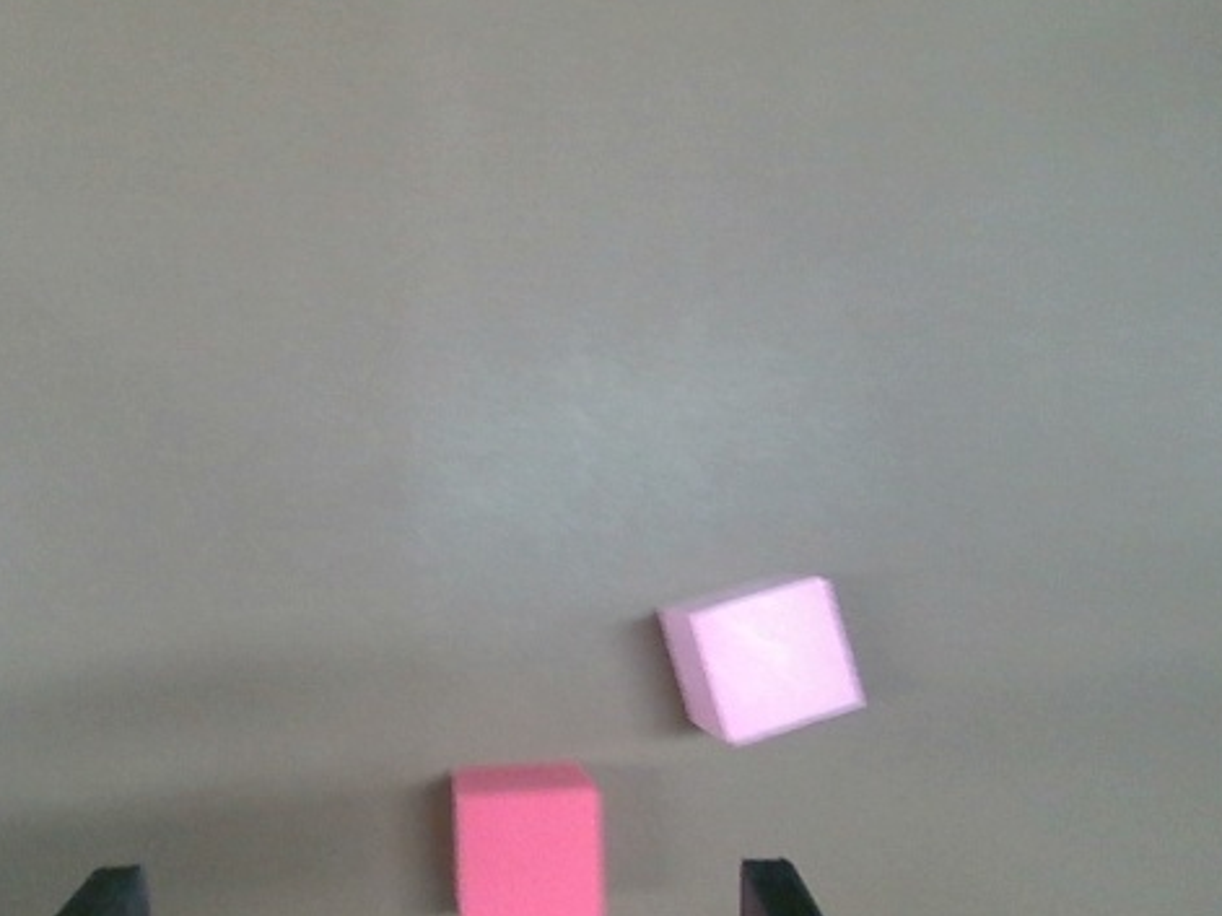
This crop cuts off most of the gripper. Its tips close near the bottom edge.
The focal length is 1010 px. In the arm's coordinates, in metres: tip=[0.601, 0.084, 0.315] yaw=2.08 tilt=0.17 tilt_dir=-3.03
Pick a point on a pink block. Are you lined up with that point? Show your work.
Pink block: at (527, 818)
Where the gripper would land: (442, 666)
Offset right in the image ≈ 0.035 m
Offset up in the image ≈ -0.058 m
Image right, in the arm's axes = (cos(yaw), sin(yaw)) = (cos(2.08), sin(2.08)) = (-0.487, 0.873)
Image up, in the arm's axes = (-sin(yaw), cos(yaw)) = (-0.873, -0.487)
Move = offset right * image right + offset up * image up = 0.035 * (-0.487, 0.873) + (-0.058) * (-0.873, -0.487) = (0.034, 0.059) m
Goal = tip + move = (0.601, 0.084) + (0.034, 0.059) = (0.635, 0.143) m
Distance to move = sqrt(0.034^2 + 0.059^2) = 0.068 m
Lined up (within 0.02 m)? 0.068 >= 0.02, so no
